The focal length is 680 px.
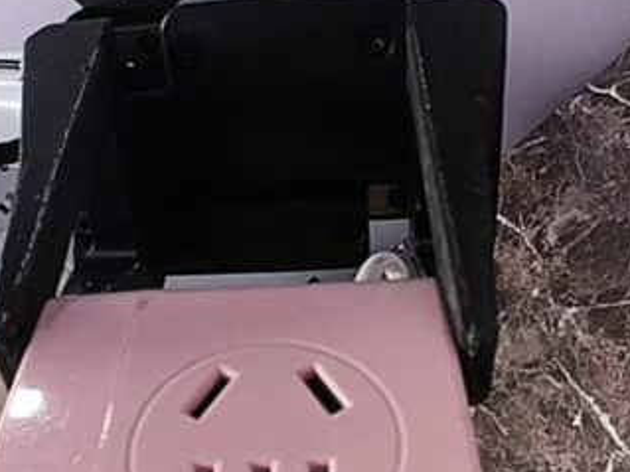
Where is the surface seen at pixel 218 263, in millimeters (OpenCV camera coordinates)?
(-23, 7, 160)

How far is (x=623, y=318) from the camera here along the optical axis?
41.6 centimetres

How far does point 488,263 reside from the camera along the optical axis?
89 mm

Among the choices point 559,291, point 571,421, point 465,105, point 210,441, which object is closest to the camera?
point 210,441

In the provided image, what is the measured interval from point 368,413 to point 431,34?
7.4 centimetres

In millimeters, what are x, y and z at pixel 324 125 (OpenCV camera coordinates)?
(2, -24, 148)

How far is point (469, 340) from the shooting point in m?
0.082

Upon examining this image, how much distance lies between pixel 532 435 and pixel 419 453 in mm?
380

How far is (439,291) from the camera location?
3.49 inches

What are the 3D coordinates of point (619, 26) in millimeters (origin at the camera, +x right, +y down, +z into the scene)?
(320, -218, 639)

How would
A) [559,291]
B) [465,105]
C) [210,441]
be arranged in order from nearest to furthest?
1. [210,441]
2. [465,105]
3. [559,291]

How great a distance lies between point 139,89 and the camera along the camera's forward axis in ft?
0.473

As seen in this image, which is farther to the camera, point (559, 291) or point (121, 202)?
point (559, 291)

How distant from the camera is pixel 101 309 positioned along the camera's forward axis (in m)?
0.089

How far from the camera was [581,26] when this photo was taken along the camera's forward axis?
63.7cm

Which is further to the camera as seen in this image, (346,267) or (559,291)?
(559,291)

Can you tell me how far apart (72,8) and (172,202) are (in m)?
0.503

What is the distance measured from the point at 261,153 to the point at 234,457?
0.091m

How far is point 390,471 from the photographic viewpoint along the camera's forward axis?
67mm

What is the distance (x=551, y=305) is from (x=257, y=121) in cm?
38.3

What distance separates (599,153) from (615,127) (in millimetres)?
30

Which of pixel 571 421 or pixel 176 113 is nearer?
pixel 176 113

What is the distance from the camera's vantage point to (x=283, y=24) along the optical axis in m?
0.136
